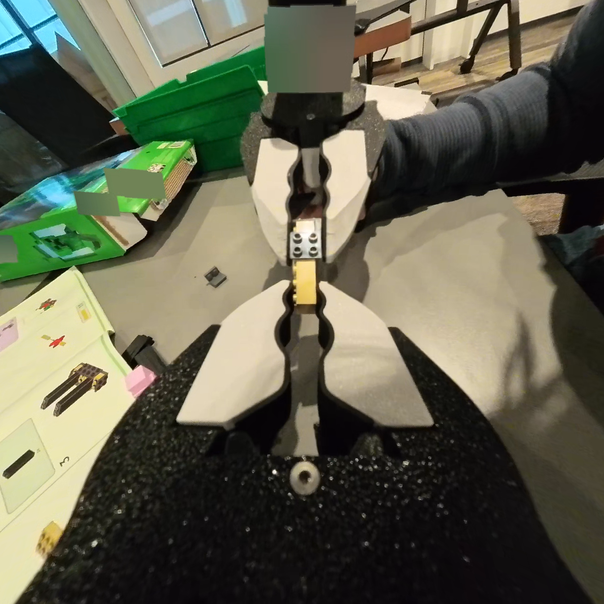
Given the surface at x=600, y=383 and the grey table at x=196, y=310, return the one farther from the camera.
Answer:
The grey table at x=196, y=310
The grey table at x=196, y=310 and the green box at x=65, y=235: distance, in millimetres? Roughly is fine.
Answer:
246 millimetres
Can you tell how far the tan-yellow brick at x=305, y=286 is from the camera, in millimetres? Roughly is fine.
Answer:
124 millimetres
